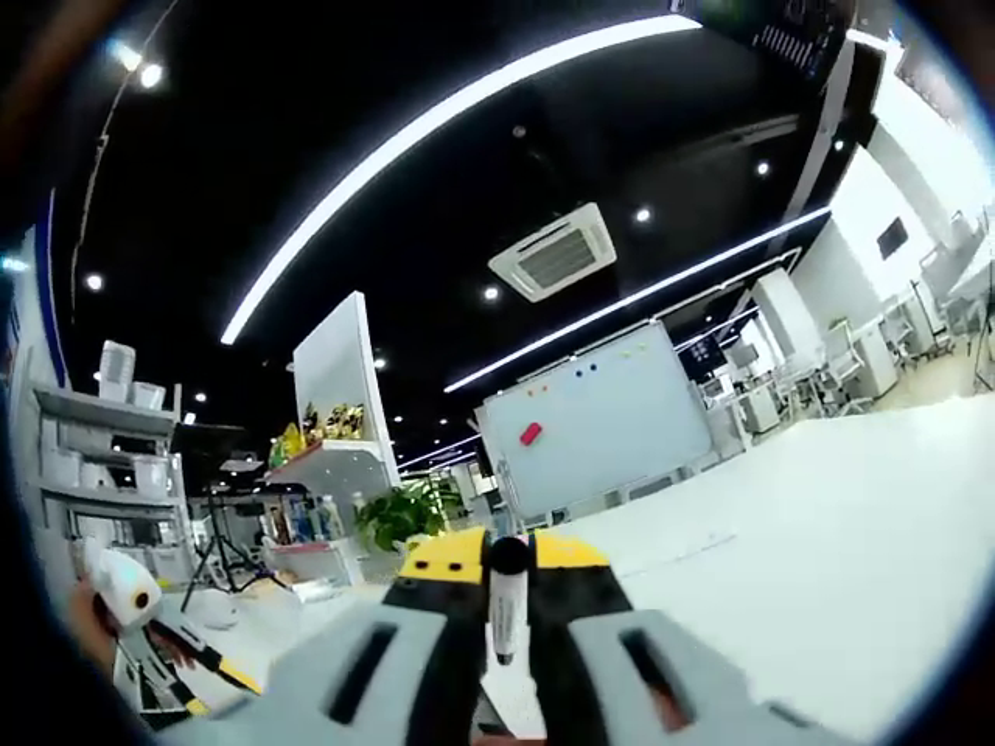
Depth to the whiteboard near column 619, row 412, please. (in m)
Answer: About 1.298m.
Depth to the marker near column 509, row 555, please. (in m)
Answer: About 0.102m.
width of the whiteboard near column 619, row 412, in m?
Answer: My estimate is 0.584m.
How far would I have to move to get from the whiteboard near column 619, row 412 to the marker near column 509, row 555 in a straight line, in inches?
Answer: Best guess: 50.3in.
